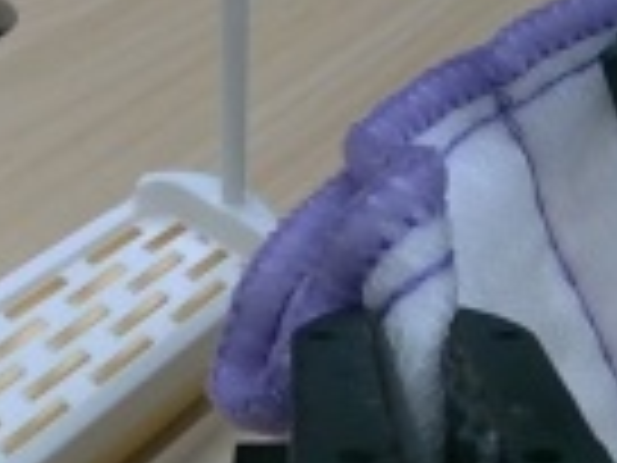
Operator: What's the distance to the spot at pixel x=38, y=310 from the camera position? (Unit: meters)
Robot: The depth is 0.288 m.
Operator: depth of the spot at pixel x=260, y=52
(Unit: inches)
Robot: That's 16.8 in.
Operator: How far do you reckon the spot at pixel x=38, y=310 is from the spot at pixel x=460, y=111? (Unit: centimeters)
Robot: I get 19.4 cm.
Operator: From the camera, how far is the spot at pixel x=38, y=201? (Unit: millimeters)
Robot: It's 342 mm away.
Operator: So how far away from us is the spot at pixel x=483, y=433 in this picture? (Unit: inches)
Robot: I'd say 3.2 in.
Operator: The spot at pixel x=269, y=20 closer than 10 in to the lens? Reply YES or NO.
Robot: NO
